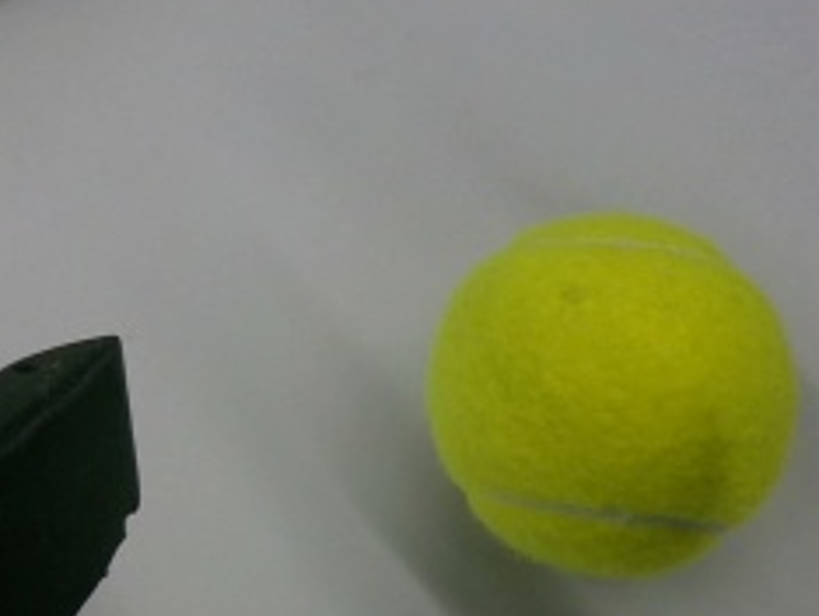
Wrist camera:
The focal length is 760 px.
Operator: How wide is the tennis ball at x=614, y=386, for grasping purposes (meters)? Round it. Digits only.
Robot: 0.06
